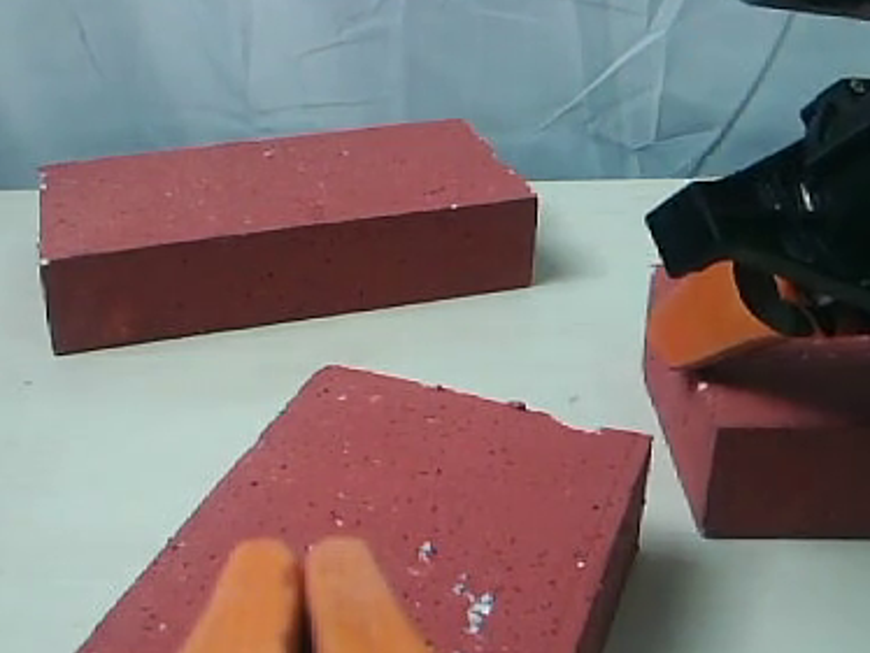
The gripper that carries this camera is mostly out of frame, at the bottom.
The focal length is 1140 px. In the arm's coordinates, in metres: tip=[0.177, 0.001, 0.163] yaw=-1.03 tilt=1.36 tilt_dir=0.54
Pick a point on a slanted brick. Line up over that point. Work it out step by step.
Slanted brick: pixel (478, 496)
Going straight down, the gripper lands: below the picture
Error right in the picture ≈ 0.055 m
Error up in the picture ≈ 0.189 m
Picture right, in the arm's axes = (cos(yaw), sin(yaw)) = (cos(-1.03), sin(-1.03)) = (0.515, -0.857)
Picture up, in the arm's axes = (-sin(yaw), cos(yaw)) = (0.857, 0.515)
Move = error right * picture right + error up * picture up = 0.055 * (0.515, -0.857) + 0.189 * (0.857, 0.515) = (0.190, 0.050) m
Target = tip + move = (0.177, 0.001) + (0.190, 0.050) = (0.367, 0.051) m
Distance to move = sqrt(0.190^2 + 0.050^2) = 0.196 m
Lined up before moving (within 0.02 m)? 0.196 >= 0.02, so no
